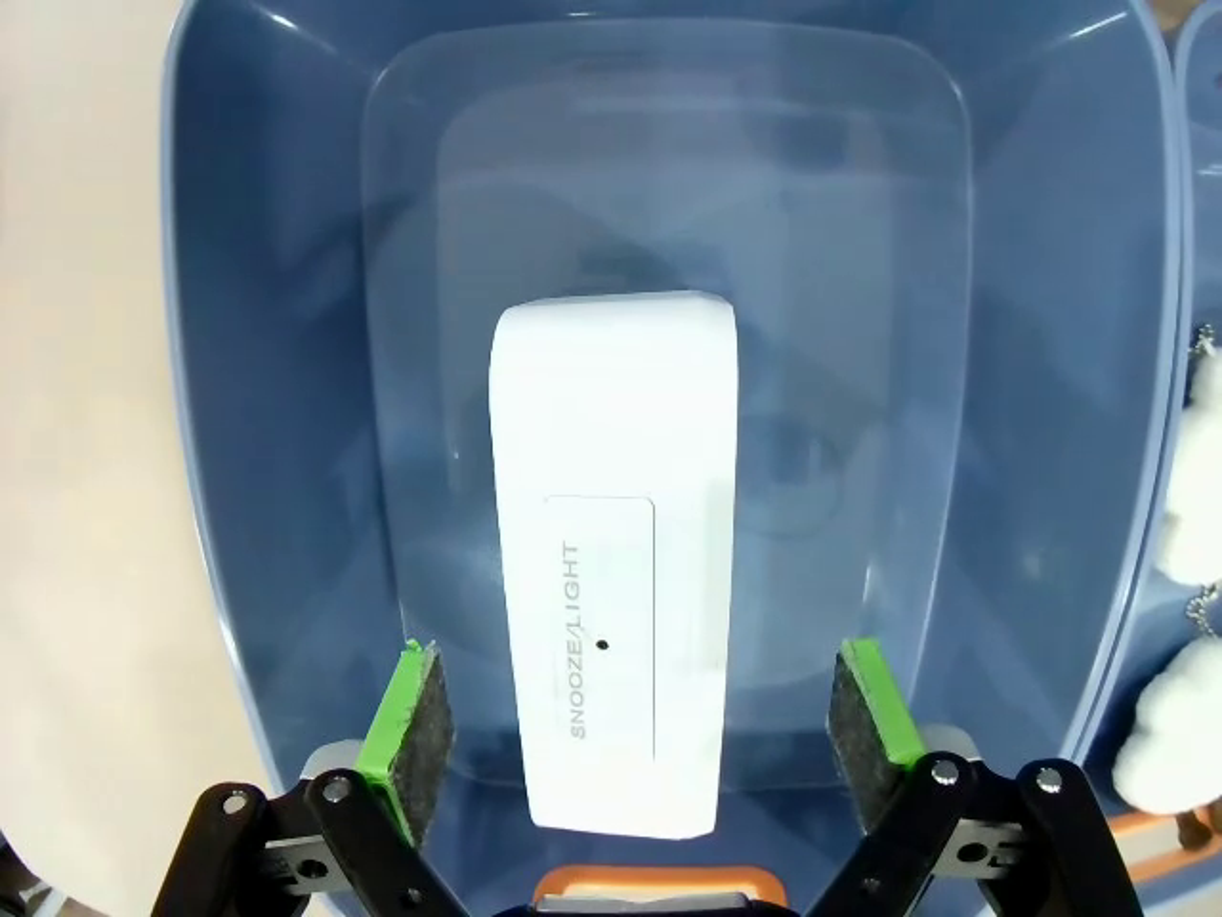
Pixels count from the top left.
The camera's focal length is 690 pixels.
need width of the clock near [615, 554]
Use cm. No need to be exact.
Approx. 4 cm.
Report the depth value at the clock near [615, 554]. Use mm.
Approx. 133 mm.
